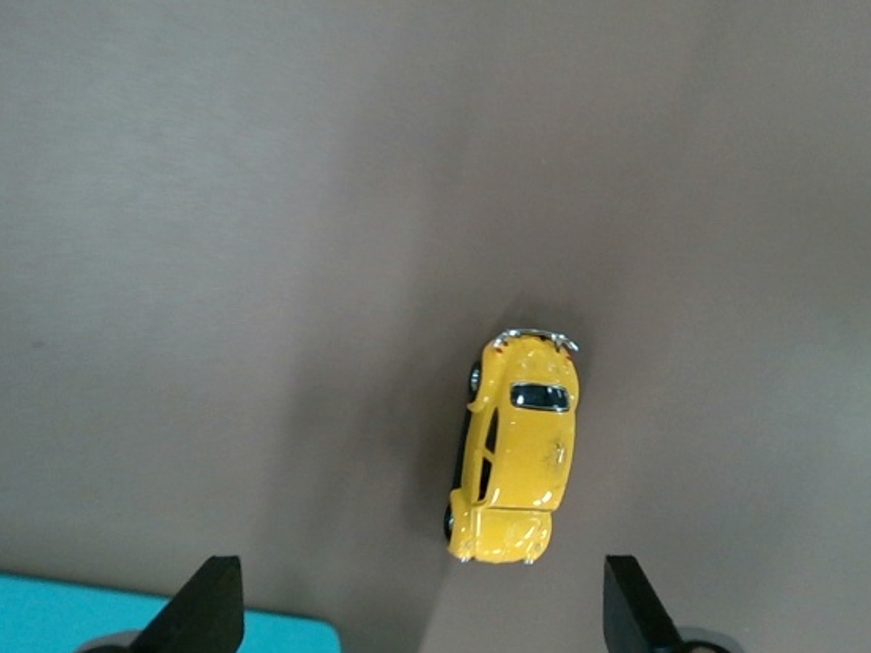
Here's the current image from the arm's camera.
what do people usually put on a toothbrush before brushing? toothpaste
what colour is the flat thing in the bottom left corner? it's a bright turquoise blue.
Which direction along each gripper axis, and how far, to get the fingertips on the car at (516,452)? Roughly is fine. right by 3 cm / up by 1 cm / forward by 8 cm
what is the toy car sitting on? the toy car is sitting on a plain grey surface.
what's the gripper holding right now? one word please nothing
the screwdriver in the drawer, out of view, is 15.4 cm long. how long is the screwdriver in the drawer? 15.4 cm
